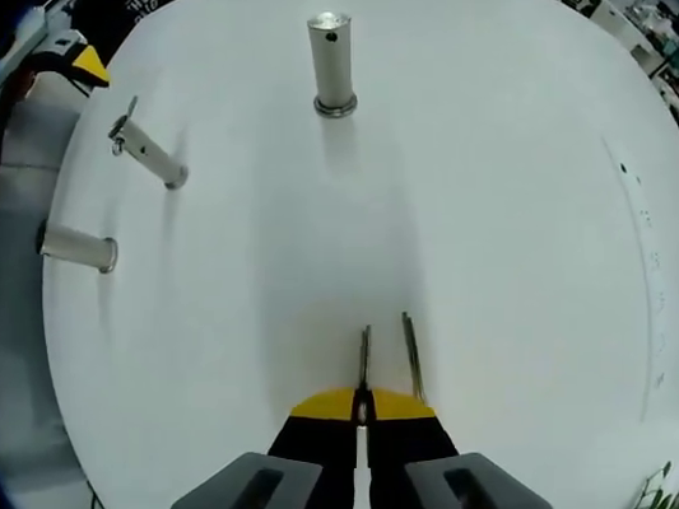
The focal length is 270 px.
Please compute the straight-line distance between the point at (484, 80) and the point at (524, 126). In millimetres, please. Roughly is fine.
48 mm

Please estimate how far the point at (143, 363) lies from the point at (381, 401). In millimetres, please. Roughly is fine.
140 mm

Depth ordering question: the point at (484, 80) in front of the point at (143, 363) relative to the camera?
nope

Tell me if the point at (381, 401) is nearer to the camera than 50 mm.
nope

Determine whether the point at (260, 113) is positioned farther from the camera than the point at (288, 398).
yep

Depth estimate for the point at (524, 126), please. In millimetres, please. Roughly is fine.
147 mm

Based on this photo, what's the distance between the point at (334, 239) and the point at (260, 113)? In millimetres, please. Roughly is fine.
99 mm

Please tell me the depth of the point at (334, 239) as seen from the camera. In millimetres, please. Roughly is fine.
134 mm

